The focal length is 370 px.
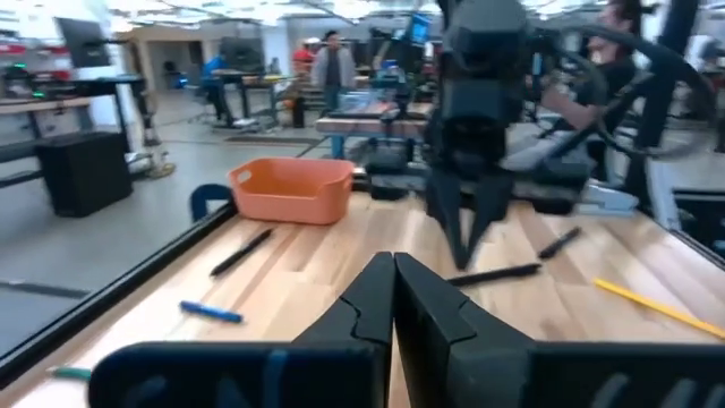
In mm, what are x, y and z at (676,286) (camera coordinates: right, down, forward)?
(376, 95, 437)

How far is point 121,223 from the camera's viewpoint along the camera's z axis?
2.711 meters

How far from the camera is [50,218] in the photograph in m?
2.804

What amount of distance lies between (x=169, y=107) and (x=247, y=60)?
1.233m

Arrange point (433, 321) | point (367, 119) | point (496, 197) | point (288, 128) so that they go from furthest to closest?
point (288, 128) > point (367, 119) > point (496, 197) > point (433, 321)

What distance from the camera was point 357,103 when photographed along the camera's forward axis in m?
2.076

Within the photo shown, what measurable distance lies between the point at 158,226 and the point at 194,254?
248.5 centimetres

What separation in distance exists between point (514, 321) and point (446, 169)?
0.180m

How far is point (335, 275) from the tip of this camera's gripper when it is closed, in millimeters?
367

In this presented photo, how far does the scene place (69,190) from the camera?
276.5 cm

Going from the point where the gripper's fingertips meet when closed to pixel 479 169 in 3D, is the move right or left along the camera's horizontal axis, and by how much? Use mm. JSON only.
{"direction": "right", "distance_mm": 92}

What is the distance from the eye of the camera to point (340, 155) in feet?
6.046

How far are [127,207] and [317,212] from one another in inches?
120.16

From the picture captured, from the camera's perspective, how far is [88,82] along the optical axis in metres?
3.394

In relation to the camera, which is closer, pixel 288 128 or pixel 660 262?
pixel 660 262

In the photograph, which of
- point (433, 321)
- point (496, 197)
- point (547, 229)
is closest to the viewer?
point (433, 321)

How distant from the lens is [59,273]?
2076 millimetres

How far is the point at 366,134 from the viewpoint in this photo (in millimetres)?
1748

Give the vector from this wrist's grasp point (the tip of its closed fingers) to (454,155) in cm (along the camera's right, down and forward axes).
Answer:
(7.0, -6.5, 21.8)

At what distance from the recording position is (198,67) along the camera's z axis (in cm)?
483.7

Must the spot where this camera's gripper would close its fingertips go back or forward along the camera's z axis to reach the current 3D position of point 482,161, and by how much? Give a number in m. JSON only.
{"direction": "forward", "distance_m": 0.214}

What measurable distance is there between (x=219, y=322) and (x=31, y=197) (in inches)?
157.21

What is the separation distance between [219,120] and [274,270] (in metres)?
5.264

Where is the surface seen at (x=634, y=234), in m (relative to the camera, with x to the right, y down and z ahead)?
(0.426, 0.042, 0.573)

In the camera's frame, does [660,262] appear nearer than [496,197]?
No

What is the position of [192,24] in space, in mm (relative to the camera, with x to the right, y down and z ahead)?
(-2212, -2338, 4654)

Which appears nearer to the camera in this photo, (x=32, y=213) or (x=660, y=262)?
(x=660, y=262)
